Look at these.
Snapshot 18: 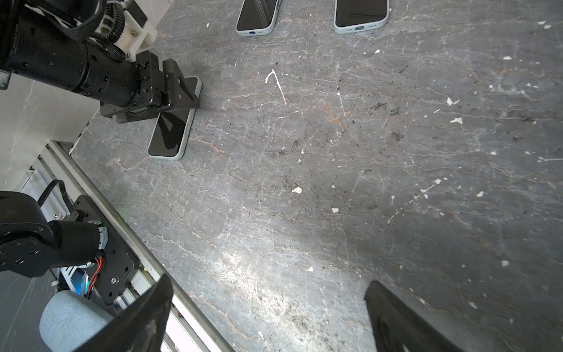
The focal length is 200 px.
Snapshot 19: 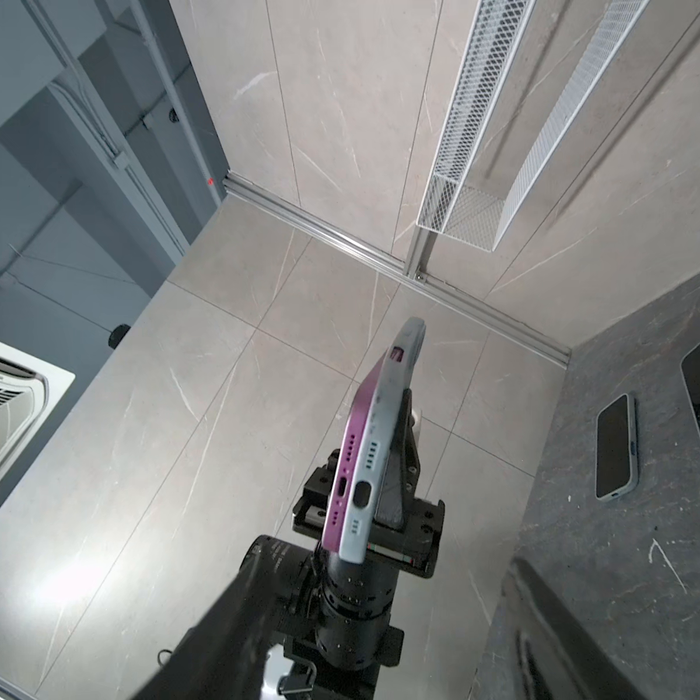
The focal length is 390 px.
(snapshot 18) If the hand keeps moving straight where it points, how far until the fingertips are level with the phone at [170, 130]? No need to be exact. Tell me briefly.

Estimated 11 in.

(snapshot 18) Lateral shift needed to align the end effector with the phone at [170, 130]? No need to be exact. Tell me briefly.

7 in to the left.

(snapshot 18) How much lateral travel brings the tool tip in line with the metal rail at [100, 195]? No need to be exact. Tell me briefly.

Close to 12 in to the left.

